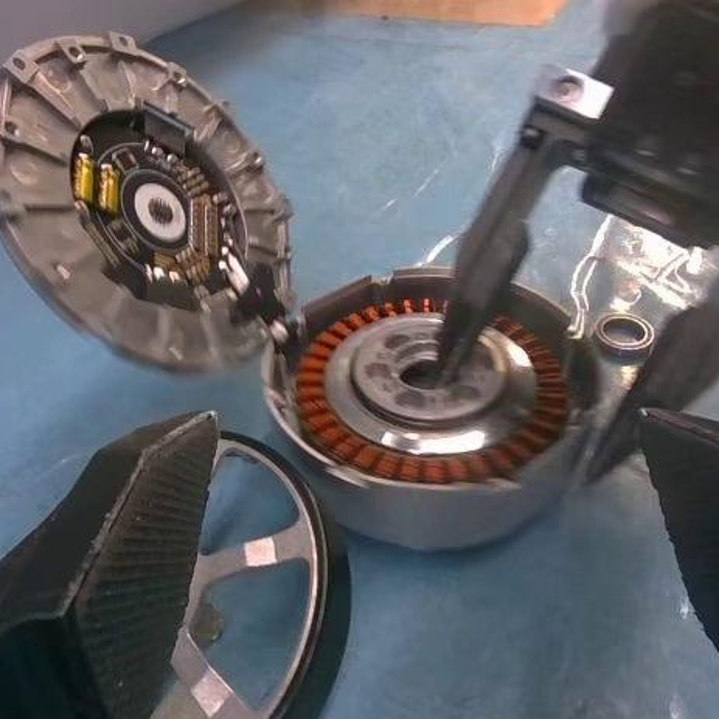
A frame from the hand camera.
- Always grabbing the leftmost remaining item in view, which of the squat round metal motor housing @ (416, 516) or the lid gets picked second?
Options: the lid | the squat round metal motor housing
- the squat round metal motor housing
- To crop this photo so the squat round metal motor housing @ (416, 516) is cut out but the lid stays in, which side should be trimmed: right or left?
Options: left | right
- right
